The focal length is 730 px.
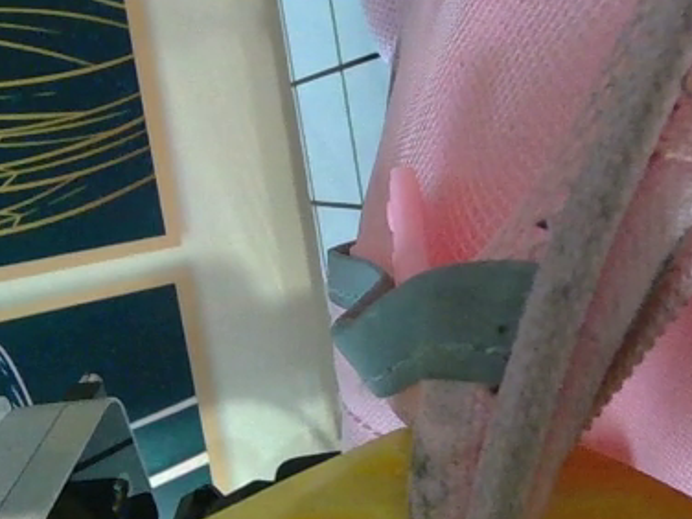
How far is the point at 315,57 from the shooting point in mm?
551

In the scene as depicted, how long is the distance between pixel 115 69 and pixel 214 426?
0.326 metres

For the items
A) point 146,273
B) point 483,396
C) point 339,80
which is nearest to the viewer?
point 483,396

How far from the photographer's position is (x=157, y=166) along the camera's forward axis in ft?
2.121

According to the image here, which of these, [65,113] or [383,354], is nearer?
[383,354]

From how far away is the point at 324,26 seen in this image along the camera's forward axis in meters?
0.522

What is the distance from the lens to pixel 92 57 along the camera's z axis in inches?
24.31

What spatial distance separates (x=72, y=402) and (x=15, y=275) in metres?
0.488

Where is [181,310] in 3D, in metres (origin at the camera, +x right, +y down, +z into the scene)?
(-0.143, 0.043, 0.669)

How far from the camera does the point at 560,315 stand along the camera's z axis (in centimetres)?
6.2

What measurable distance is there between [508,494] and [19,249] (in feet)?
2.023

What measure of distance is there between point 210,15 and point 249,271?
23.2 centimetres

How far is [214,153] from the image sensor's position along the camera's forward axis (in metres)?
0.662

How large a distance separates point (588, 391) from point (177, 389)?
0.641 metres

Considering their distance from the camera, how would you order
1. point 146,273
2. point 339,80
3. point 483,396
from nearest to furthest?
point 483,396, point 339,80, point 146,273

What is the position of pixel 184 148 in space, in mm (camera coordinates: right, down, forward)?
(-139, -98, 653)

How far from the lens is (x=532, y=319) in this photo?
0.063m

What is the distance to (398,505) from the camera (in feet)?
0.238

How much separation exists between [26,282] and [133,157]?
0.427 feet

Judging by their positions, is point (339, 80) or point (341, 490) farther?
point (339, 80)

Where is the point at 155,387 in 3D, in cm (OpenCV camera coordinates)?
(-16.3, 11.0, 66.8)

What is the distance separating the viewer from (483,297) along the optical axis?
7.0 centimetres

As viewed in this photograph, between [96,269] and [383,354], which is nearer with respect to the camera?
[383,354]
